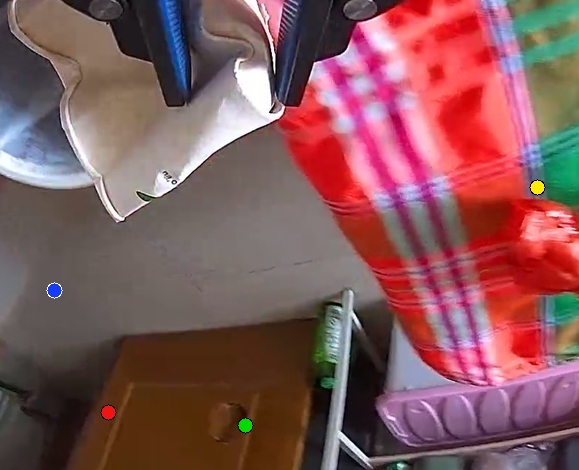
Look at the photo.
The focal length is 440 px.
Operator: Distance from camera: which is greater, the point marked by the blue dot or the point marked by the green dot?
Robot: The point marked by the blue dot is deeper.
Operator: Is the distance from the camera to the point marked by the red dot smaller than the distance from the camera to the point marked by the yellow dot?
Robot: no
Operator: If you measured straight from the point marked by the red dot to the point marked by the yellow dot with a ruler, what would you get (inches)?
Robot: Around 59 in.
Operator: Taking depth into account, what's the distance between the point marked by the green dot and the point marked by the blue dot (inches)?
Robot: About 35 in.
